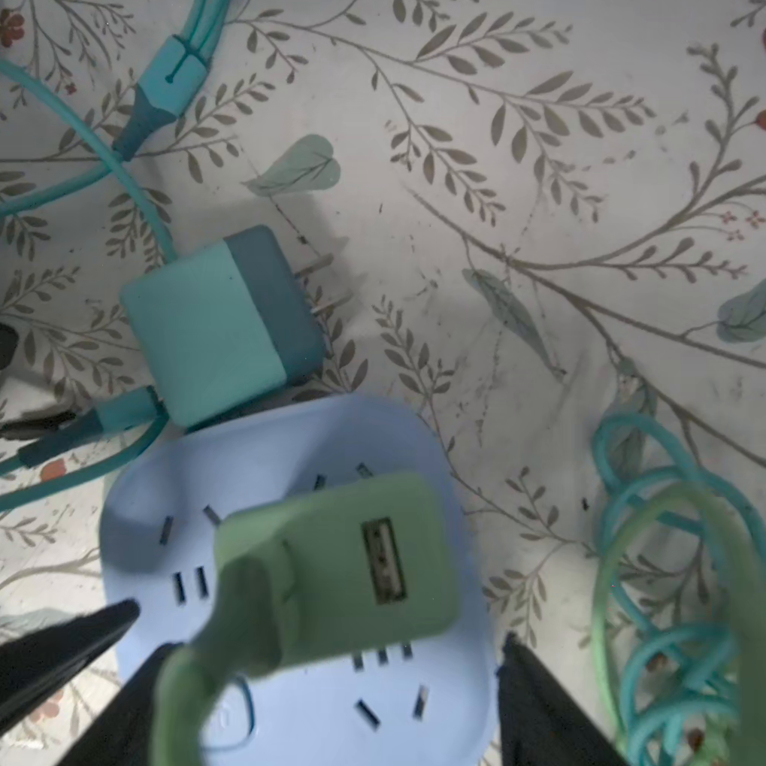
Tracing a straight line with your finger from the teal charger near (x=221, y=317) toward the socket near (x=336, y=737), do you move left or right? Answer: Right
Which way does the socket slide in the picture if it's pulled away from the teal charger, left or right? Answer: Right
